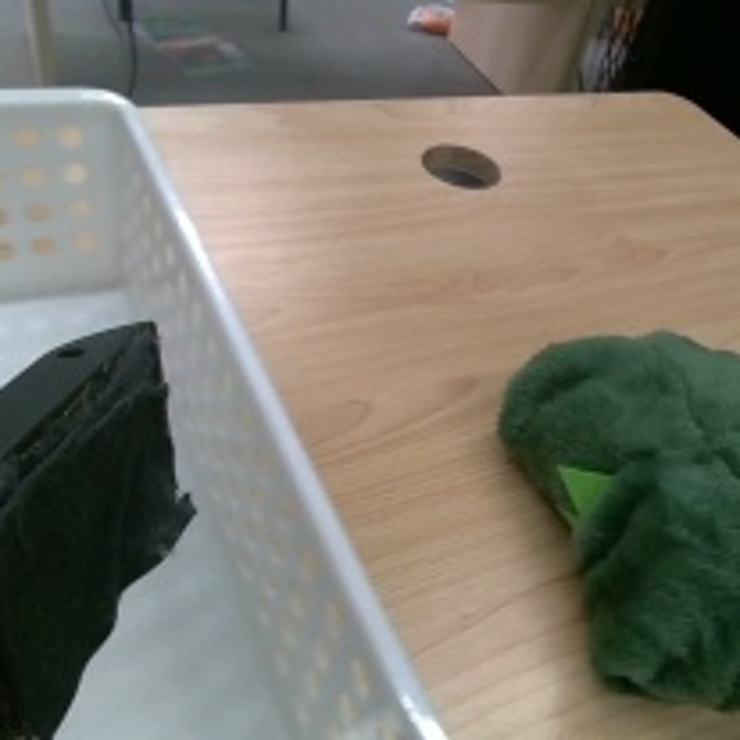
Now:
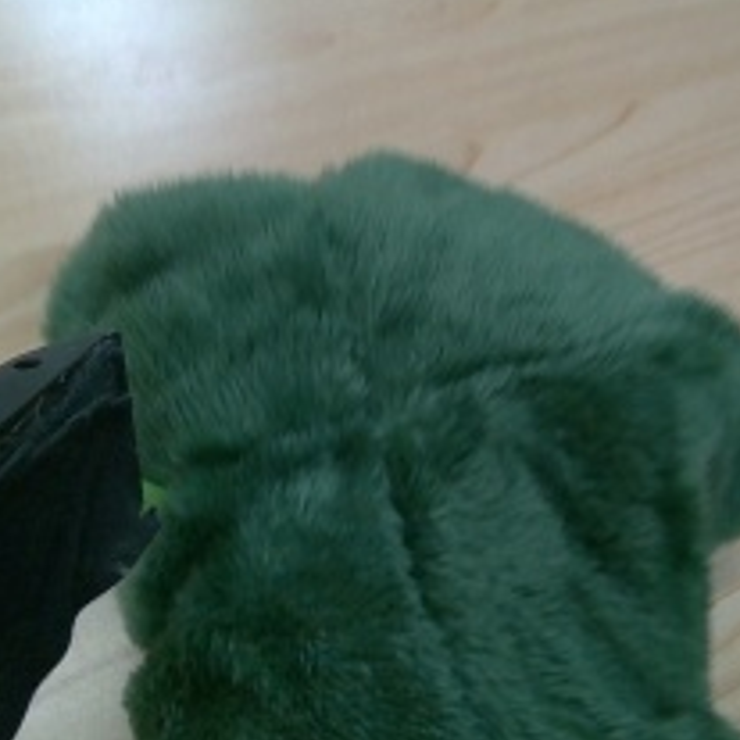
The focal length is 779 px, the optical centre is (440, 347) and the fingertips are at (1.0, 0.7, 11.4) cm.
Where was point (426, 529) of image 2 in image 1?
out of view
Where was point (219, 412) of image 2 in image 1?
[638, 438]
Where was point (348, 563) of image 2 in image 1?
[723, 495]
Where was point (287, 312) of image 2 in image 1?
[658, 397]
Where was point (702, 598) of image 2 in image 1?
out of view
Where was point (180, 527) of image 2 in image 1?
[630, 487]
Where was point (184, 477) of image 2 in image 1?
[627, 465]
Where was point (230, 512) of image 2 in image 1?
[655, 478]
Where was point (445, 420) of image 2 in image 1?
out of view
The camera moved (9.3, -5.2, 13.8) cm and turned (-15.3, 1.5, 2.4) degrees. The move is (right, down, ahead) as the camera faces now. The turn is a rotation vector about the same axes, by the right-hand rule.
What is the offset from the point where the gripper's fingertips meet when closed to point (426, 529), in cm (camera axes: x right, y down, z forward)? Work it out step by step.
Same point in image 1: out of view, so can't triangulate
Estimated depth ≈ 10.9 cm
Right of the camera = (x - centre x) × depth / focal length = (426 - 440) × 10.9 / 779 = -0.2 cm
Down from the camera = (y - centre y) × depth / focal length = (529 - 347) × 10.9 / 779 = 2.5 cm
Offset = (right, down, depth) - fingertips = (-0.2, 2.5, 10.9) - (1.0, 0.7, 11.4) = (-1.2, 1.8, -0.5) cm
Would the fingertips close on that exact spot? maybe
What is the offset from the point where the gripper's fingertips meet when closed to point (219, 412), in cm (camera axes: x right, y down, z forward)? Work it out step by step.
Same point in image 1: (638, 438)
Lens distortion: small
Without the rotation = (638, 438) rotated by (15.3, -1.5, -2.4) degrees = (617, 221)
Disparity in x = 617 - 219 = 398 px
Pixels from centre = 617 - 440 = 177 px
Depth = (focal length × move right - pixels from centre × move ahead) / disparity = (779 × 9.3 - 177 × 13.8) / 398 = (7244.7 - 2442.6) / 398 = 4802.1 / 398 = 12.1 cm
Right of the camera = (x - centre x) × depth / focal length = (219 - 440) × 12.1 / 779 = -3.4 cm
Down from the camera = (y - centre y) × depth / focal length = (412 - 347) × 12.1 / 779 = 1.0 cm
Offset = (right, down, depth) - fingertips = (-3.4, 1.0, 12.1) - (1.0, 0.7, 11.4) = (-4.4, 0.3, 0.7) cm
Would the fingertips close on that exact spot? maybe
